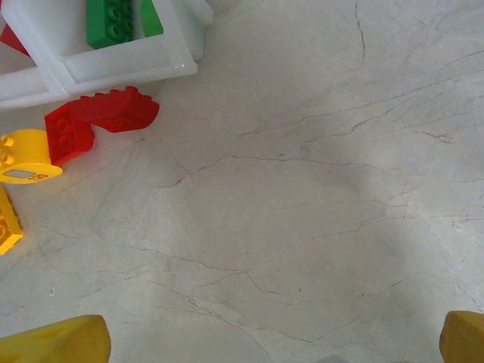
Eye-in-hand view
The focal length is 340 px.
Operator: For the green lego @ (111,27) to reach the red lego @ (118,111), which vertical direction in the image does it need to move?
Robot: down
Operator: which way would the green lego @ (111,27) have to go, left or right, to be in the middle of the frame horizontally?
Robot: right
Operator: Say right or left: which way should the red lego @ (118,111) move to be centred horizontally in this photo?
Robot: right
